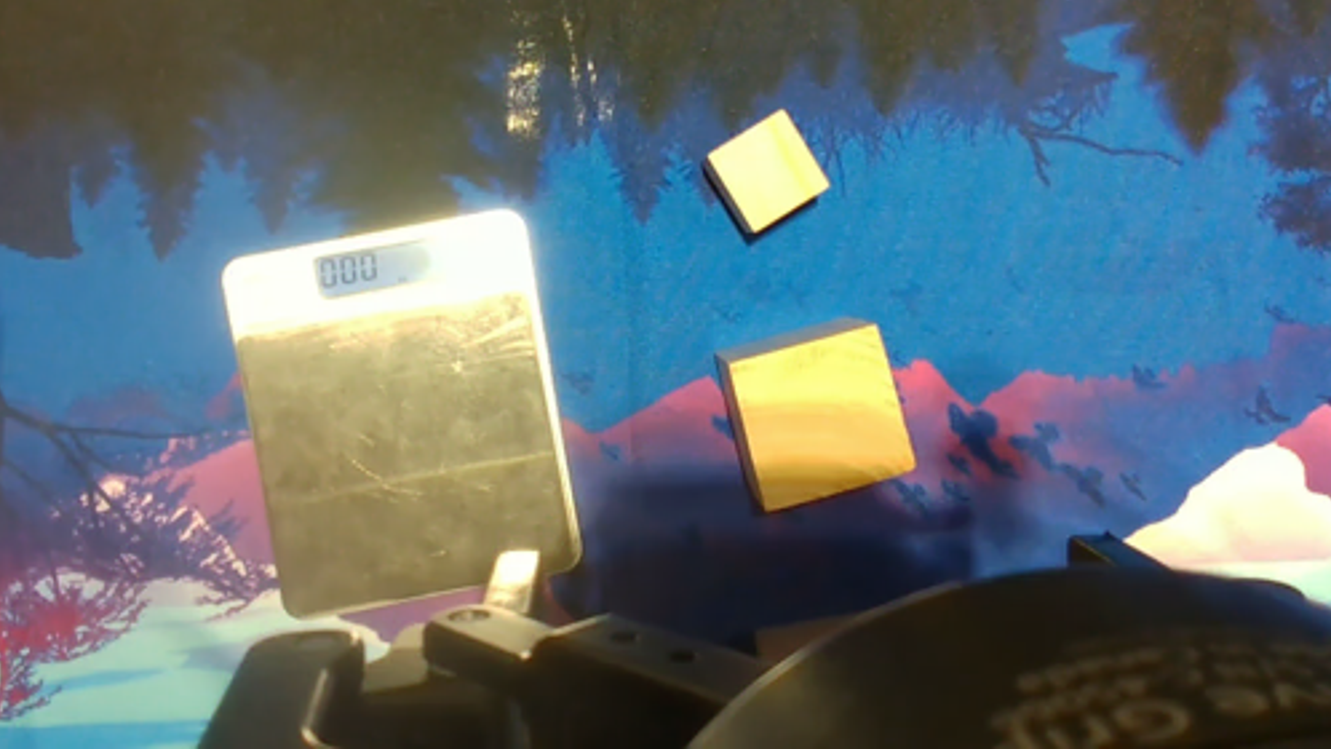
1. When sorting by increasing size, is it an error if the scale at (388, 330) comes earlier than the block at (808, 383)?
yes
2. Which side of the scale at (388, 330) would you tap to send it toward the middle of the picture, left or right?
left
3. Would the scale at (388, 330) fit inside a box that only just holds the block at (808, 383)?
no
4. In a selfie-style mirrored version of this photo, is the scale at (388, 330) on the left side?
no
